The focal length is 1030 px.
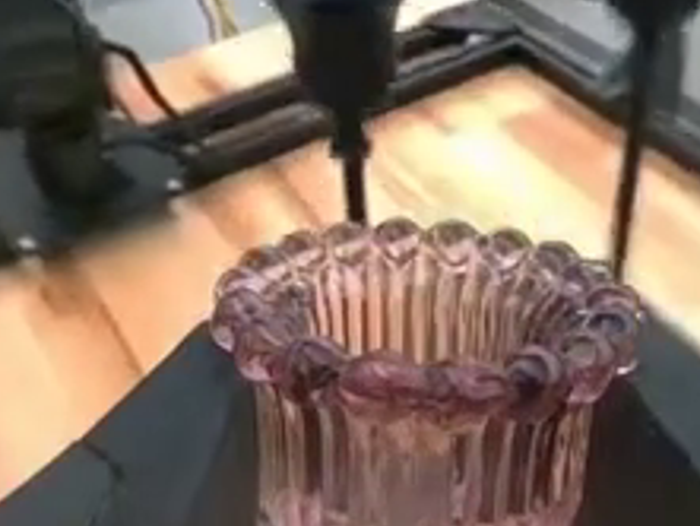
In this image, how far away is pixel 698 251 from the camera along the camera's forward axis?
0.66 metres

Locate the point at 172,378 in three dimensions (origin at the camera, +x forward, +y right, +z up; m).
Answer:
(0.086, -0.015, -0.009)

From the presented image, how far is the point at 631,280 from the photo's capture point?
64.3cm

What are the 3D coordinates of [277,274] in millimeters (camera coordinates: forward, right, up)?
(111, -8, -1)

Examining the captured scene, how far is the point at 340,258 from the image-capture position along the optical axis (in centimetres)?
11.3

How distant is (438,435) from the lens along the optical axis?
91 mm

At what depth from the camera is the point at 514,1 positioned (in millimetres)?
2647

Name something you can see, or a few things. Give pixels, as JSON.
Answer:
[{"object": "pinkish ribbed glass cup", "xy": [426, 378]}]

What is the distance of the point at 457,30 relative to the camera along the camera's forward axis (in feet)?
2.78

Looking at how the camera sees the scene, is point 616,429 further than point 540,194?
No

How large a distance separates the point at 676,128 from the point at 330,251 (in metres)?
0.67

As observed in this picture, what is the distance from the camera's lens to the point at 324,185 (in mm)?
734

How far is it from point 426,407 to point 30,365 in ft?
1.86

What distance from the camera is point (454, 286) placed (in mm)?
112

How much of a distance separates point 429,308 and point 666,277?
560 mm

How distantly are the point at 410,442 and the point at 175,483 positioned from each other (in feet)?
0.09

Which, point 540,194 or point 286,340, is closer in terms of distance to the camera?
point 286,340

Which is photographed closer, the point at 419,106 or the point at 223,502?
the point at 223,502
